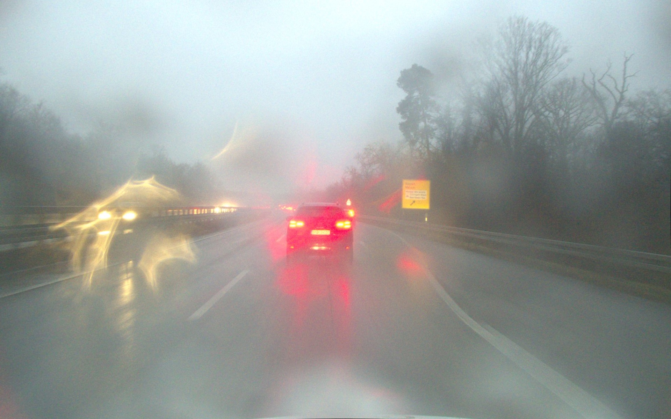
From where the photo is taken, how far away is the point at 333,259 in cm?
1405

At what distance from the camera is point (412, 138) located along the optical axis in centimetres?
4506

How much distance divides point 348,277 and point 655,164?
68.5 feet

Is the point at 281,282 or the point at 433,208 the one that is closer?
the point at 281,282

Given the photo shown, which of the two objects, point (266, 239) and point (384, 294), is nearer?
point (266, 239)

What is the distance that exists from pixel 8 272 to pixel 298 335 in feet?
25.5

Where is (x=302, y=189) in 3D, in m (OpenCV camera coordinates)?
(-0.95, -0.38, 13.96)

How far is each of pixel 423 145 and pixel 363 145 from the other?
478 centimetres

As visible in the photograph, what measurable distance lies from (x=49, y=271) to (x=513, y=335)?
10.6 meters

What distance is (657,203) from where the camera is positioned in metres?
26.2

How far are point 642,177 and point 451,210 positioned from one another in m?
18.4

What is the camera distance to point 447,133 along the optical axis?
4466cm

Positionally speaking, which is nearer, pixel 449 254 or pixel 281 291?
pixel 281 291

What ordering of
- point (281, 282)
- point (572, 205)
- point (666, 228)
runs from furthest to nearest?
point (572, 205), point (666, 228), point (281, 282)

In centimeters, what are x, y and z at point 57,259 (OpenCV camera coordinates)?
(-673, 120, 1338)

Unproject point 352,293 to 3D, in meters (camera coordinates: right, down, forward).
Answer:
(0.29, 2.08, 14.05)

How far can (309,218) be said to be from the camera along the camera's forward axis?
14062mm

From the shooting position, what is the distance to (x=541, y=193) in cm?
3066

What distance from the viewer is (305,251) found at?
46.5ft

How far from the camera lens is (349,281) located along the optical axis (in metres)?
14.0

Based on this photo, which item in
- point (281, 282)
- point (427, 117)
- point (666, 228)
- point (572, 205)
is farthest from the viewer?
point (427, 117)

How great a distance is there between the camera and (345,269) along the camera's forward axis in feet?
46.4

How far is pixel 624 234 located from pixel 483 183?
77.3ft
